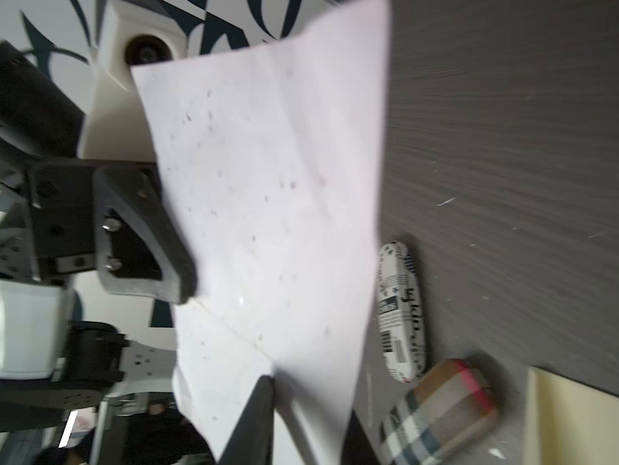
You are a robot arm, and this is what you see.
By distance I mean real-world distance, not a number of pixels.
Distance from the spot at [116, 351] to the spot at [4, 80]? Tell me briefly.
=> 0.374 meters
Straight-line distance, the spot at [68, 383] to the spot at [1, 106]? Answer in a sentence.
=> It comes to 0.341 meters.
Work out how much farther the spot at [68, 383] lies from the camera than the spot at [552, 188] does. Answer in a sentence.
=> That's about 0.098 meters.
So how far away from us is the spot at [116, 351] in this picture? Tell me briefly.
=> Roughly 0.420 meters from the viewpoint.
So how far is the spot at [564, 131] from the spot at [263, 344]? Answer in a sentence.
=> It's about 0.321 meters.
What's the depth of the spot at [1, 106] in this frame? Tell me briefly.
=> About 0.164 meters from the camera.
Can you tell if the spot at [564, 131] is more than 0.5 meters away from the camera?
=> no
